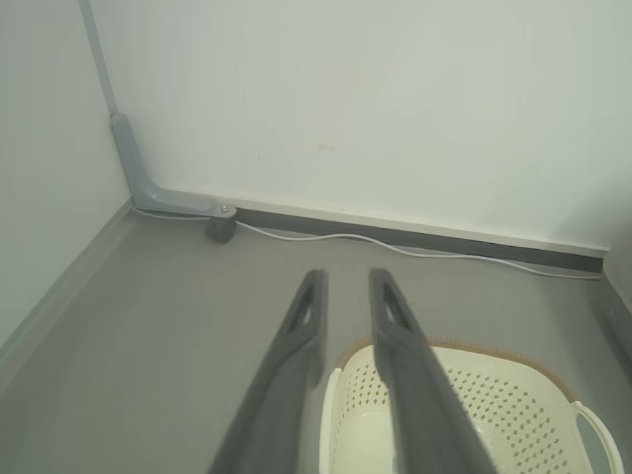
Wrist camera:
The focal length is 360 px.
<question>Which is farther away in this picture, pixel (x=500, y=376) or pixel (x=228, y=48)?
[A] pixel (x=228, y=48)
[B] pixel (x=500, y=376)</question>
<answer>A</answer>
<question>What's the depth of pixel (x=135, y=65) in this frame?
[A] 657 millimeters
[B] 1523 millimeters
[C] 1001 millimeters
[D] 432 millimeters</question>
<answer>A</answer>
<question>Depth of pixel (x=488, y=183) from the viewer?
[A] 454 millimeters
[B] 699 millimeters
[C] 1075 millimeters
[D] 295 millimeters</question>
<answer>B</answer>
<question>distance camera pixel (x=394, y=61)
[A] 1133 millimeters
[B] 585 millimeters</question>
<answer>B</answer>
